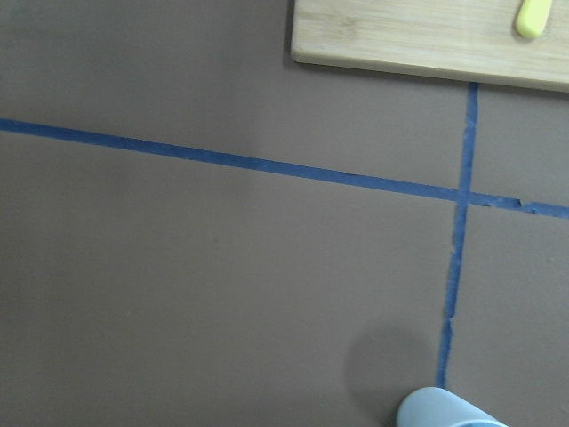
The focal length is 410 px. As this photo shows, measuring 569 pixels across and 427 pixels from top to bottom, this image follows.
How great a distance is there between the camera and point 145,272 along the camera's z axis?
1.119 ft

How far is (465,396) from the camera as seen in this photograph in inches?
13.56

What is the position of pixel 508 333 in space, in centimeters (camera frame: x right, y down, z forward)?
(18.8, 9.9, 34.7)

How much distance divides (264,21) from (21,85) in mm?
210

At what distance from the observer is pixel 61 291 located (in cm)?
33.9

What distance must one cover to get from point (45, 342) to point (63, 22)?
0.876 feet

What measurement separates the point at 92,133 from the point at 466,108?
0.315 m

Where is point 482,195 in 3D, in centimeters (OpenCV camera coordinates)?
(16.7, -1.7, 34.9)

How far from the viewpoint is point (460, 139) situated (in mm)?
350

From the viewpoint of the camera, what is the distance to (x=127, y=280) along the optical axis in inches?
13.41

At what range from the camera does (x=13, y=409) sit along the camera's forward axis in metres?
0.336

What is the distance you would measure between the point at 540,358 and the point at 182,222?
1.056ft

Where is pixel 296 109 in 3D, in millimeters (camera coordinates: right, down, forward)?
(10, -89, 348)

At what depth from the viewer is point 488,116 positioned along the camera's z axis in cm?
35.1

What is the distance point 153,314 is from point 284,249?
0.121 metres

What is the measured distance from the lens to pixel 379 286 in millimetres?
345

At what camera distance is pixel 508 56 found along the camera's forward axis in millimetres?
337

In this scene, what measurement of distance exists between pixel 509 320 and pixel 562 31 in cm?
24.4
